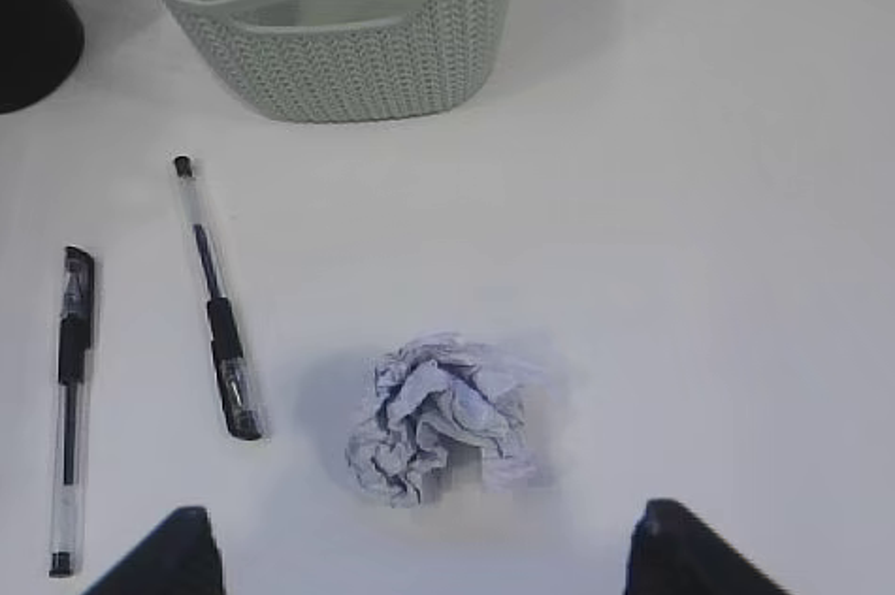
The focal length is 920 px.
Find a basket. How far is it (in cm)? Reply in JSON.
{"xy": [328, 19], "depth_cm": 36.3}
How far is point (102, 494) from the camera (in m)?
0.380
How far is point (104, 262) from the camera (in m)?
0.427
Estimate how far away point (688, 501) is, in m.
0.345
